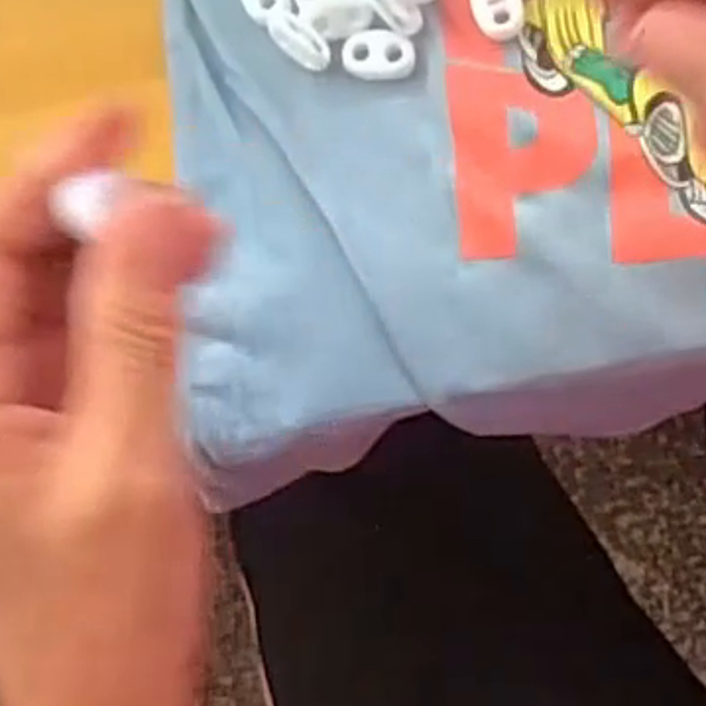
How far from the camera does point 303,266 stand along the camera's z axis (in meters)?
0.34

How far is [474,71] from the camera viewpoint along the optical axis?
334mm

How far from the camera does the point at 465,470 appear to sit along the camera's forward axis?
0.52 meters

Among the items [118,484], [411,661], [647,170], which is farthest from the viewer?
[411,661]

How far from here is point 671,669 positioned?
1.635 feet

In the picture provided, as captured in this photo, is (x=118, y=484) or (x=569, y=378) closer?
(x=118, y=484)

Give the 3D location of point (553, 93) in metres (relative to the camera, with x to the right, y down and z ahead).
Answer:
(0.062, -0.080, 0.332)

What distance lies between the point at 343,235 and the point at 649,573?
1.912ft

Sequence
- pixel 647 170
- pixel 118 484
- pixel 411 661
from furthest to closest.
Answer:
pixel 411 661, pixel 647 170, pixel 118 484

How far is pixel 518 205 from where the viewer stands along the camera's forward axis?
32.9 centimetres

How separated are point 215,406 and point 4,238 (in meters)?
0.11

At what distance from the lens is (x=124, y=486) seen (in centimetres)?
23.6

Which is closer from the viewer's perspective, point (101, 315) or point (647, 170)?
point (101, 315)

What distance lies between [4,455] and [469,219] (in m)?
0.16

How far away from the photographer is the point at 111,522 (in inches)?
9.28

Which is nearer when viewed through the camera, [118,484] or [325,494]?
[118,484]

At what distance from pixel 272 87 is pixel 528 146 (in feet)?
0.27

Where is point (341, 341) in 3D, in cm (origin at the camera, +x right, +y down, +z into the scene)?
(-0.3, -0.4, 33.9)

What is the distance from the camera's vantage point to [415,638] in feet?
1.66

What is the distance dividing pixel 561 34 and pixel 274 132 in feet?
0.31

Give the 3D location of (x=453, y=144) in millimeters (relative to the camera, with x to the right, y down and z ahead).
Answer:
(31, -64, 335)

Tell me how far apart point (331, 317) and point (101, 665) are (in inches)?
5.14

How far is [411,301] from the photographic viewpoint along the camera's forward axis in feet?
1.09
